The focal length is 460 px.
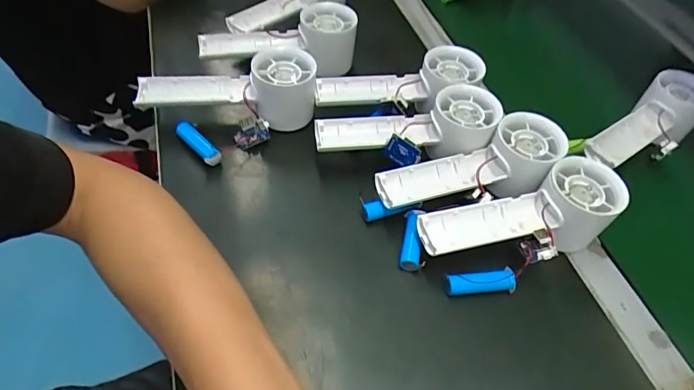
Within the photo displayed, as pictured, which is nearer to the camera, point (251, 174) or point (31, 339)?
point (251, 174)

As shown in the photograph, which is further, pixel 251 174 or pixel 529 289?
pixel 251 174

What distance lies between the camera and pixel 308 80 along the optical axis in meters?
0.40

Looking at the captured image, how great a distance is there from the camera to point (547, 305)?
0.34m

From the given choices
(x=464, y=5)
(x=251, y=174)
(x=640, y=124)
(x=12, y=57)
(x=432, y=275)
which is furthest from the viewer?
(x=12, y=57)

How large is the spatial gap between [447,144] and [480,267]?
109 mm

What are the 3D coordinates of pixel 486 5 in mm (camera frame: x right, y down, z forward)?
(205, -278, 671)

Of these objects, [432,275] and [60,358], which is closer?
[432,275]

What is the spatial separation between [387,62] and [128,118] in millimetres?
463

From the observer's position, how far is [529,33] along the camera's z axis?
0.72 meters

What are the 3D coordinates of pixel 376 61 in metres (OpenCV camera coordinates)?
(0.033, -0.149, 0.511)

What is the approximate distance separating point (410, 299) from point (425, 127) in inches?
6.17

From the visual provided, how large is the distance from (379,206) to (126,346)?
3.051ft

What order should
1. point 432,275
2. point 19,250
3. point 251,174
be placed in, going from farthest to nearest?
point 19,250
point 251,174
point 432,275

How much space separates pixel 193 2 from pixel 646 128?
549 millimetres

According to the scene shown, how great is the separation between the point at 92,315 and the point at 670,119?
112.1cm

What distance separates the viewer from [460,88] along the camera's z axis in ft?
1.34

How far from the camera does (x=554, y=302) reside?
0.34m

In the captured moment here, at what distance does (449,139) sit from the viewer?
0.39 metres

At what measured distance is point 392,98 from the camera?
42.4 centimetres

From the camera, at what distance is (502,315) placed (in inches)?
13.22

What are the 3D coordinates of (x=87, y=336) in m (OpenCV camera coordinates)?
(-0.590, 0.323, 1.043)

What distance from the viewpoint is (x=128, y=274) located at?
256mm
